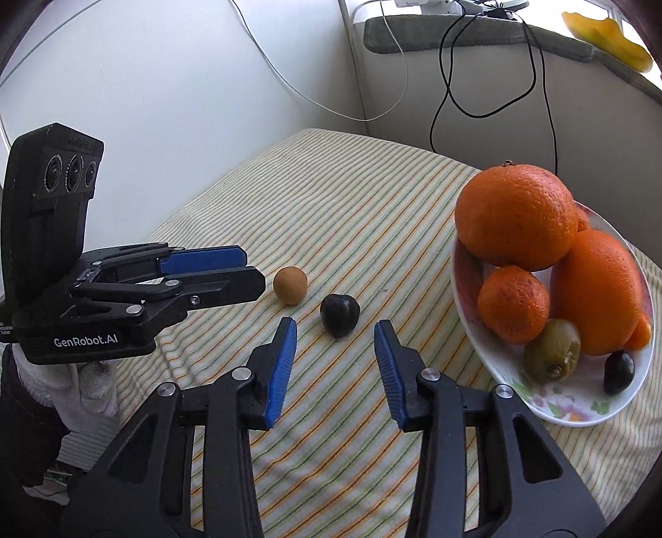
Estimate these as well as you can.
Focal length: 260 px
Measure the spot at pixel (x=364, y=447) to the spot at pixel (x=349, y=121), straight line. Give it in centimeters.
56.2 cm
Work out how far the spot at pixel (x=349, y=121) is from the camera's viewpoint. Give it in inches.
19.6 in
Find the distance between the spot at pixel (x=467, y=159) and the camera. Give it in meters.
0.407 m
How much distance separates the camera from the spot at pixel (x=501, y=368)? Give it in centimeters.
9.1 cm
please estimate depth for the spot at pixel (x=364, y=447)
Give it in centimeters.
10.6 cm
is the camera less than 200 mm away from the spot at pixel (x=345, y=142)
No
